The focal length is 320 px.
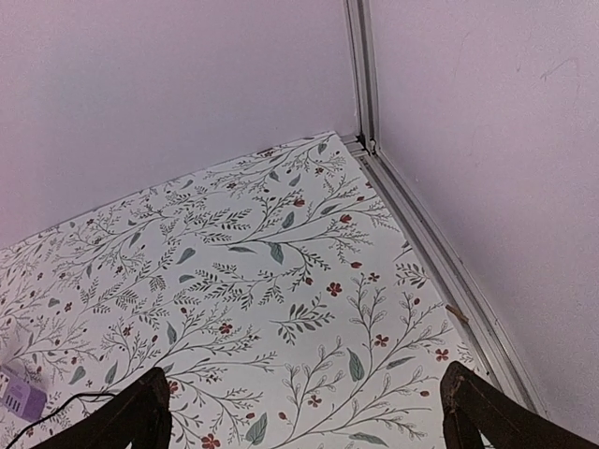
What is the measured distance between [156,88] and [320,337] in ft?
1.399

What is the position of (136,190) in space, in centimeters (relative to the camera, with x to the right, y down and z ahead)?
(-31.3, -6.2, 55.0)

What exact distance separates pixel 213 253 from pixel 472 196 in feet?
1.071

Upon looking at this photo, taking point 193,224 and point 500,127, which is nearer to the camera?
point 500,127

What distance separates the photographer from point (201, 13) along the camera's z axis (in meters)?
0.375

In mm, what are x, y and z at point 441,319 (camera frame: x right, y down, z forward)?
(142, 98, 293)

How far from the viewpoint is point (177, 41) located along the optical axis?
0.393 meters

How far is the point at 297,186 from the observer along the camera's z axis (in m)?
0.472

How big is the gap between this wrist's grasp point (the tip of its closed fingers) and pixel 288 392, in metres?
0.208

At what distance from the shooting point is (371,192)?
43.6cm

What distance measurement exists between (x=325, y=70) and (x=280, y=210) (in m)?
0.245

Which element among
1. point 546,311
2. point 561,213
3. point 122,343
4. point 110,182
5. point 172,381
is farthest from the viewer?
point 110,182

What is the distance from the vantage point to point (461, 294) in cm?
31.9

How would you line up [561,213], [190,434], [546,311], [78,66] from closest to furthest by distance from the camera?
[561,213]
[546,311]
[190,434]
[78,66]

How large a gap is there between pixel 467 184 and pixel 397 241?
10.8 centimetres

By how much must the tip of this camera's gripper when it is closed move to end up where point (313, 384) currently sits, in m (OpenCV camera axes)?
(0.010, 0.100, 0.181)

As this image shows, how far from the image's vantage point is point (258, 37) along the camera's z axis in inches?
16.60

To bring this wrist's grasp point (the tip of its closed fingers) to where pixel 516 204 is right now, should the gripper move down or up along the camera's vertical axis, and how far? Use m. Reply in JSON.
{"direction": "up", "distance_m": 0.070}

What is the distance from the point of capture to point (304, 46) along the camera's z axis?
0.447 m

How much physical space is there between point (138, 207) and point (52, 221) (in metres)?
0.240

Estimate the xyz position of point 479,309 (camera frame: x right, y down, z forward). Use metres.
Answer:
(0.195, 0.094, 0.303)

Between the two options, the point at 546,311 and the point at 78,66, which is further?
the point at 78,66

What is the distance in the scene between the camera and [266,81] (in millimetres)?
475

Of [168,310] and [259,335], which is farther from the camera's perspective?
[168,310]

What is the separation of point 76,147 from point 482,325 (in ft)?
2.144

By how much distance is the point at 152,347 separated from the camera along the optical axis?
0.326 metres

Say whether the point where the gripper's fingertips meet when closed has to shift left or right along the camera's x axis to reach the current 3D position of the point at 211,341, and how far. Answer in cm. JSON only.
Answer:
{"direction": "left", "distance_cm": 9.9}
